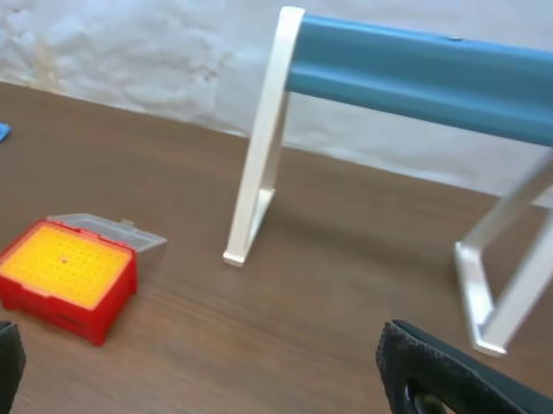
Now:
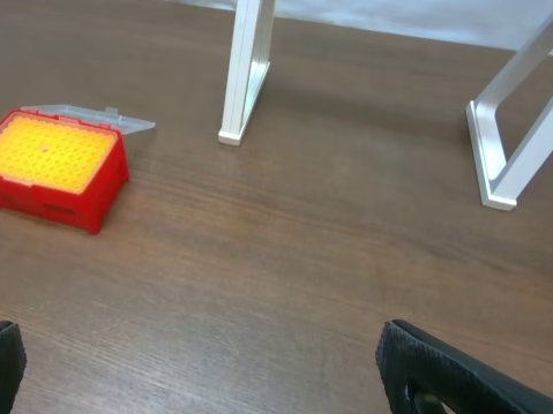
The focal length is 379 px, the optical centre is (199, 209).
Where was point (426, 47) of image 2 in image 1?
[416, 187]
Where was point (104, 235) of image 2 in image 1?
[107, 348]
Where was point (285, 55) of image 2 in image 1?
[289, 183]
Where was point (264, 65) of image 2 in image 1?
[270, 191]
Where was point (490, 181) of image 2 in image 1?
[478, 325]
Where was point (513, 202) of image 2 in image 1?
[501, 349]
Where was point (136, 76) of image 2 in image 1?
[153, 191]
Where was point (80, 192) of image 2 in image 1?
[91, 307]
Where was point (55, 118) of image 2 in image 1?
[77, 231]
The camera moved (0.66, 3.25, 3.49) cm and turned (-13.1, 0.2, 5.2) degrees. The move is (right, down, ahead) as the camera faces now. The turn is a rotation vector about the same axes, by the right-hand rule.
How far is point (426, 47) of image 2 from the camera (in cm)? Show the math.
Match in image 1: (416, 187)
Lens distortion: small
Without the rotation = (416, 187) rotated by (13.1, -0.2, -5.2) degrees = (417, 77)
Parallax in y = 77 − 47 = 30 px
Pixels from centre = 77 − 209 = -132 px
Depth = (focal length × move down − pixels from centre × move ahead) ÷ parallax = (379 × 3.25 − (-132) × 3.49) ÷ 30 = (1231.75 − (-460.68)) ÷ 30 = 1692.43 ÷ 30 = 56.4 cm
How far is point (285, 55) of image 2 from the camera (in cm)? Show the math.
Match in image 1: (289, 183)
Lens distortion: small
Without the rotation = (289, 183) rotated by (13.1, -0.2, -5.2) degrees = (285, 85)
Parallax in y = 85 − 55 = 30 px
Pixels from centre = 85 − 209 = -124 px
Depth = (focal length × move down − pixels from centre × move ahead) ÷ parallax = (379 × 3.25 − (-124) × 3.49) ÷ 30 = (1231.75 − (-432.76)) ÷ 30 = 1664.51 ÷ 30 = 55.5 cm
